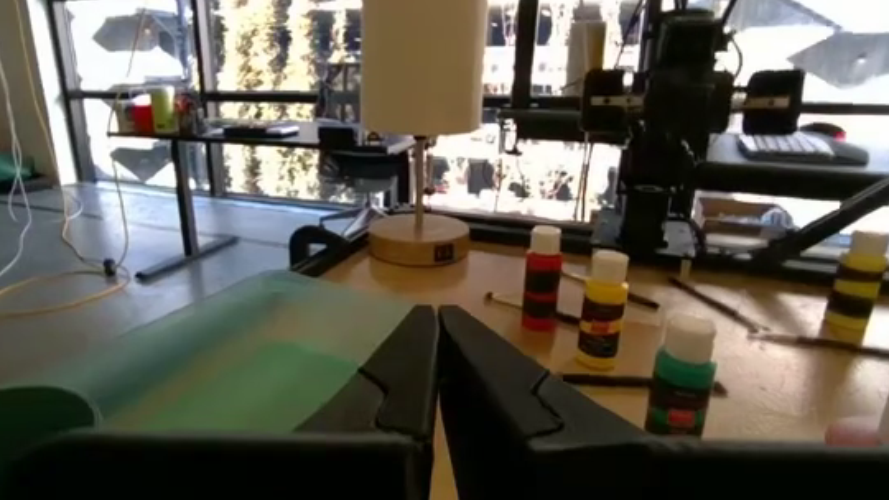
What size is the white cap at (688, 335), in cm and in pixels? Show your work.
True size ≈ 2.7 cm
Opposite edges: (685, 360), (692, 317)
Size in the image = √((692 - 685)² + (360 - 317)²) = 44 px
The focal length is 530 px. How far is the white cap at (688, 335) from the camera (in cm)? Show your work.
Depth = focal length × true size / size in the image = 530 × 2.7 / 44 = 32.5 cm
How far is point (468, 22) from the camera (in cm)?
61.6
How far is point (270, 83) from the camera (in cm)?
392.6
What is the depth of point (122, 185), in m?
4.525
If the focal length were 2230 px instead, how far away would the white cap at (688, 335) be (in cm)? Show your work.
Depth = focal length × true size / size in the image = 2230 × 2.7 / 44 = 136.8 cm
